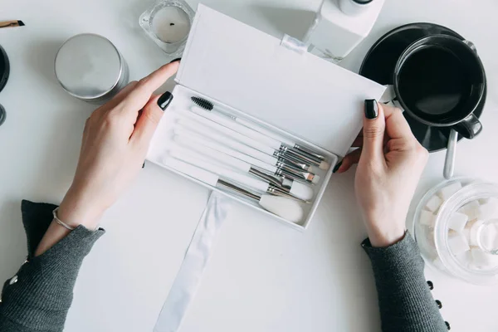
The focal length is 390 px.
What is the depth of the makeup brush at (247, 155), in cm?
52.1
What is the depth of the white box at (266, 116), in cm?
49.0
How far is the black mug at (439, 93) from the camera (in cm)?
50.7
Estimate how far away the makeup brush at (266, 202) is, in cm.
51.8
